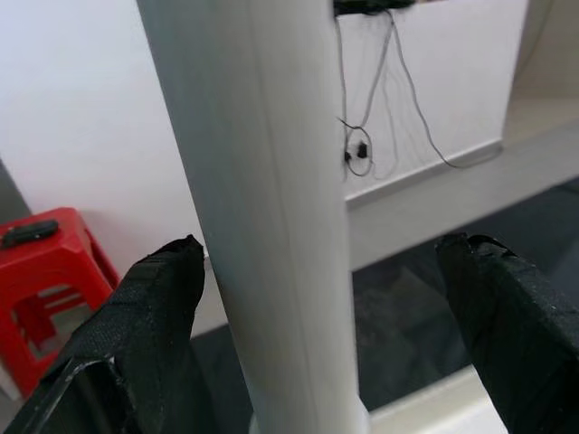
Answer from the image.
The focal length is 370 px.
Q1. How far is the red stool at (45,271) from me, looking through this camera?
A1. Around 0.883 m.

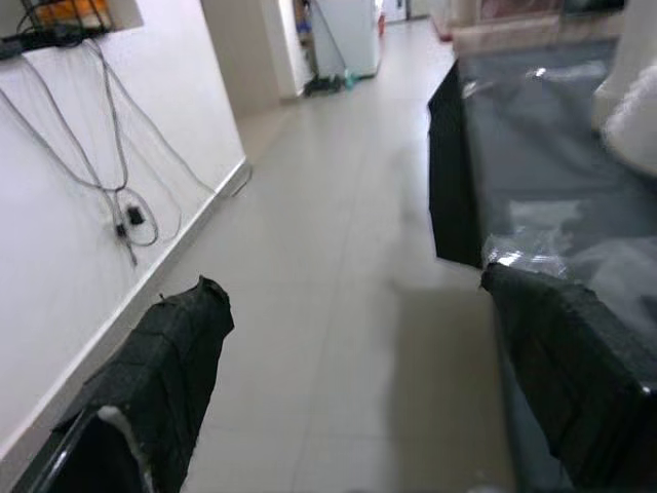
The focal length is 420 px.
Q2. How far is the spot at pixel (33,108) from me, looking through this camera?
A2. Around 1.062 m.

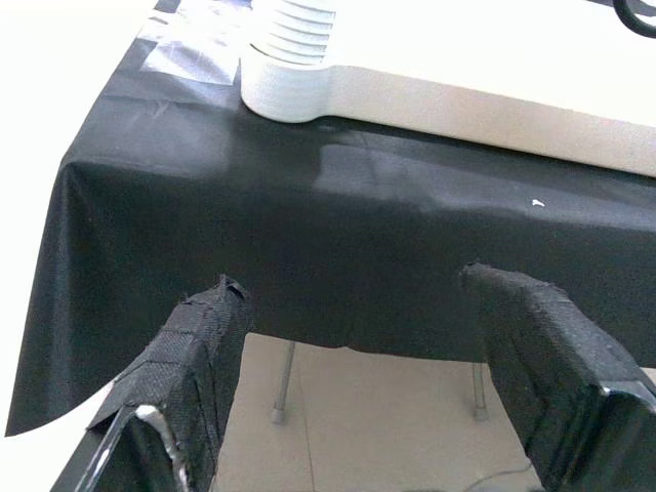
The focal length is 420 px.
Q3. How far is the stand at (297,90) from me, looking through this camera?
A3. Around 0.230 m.

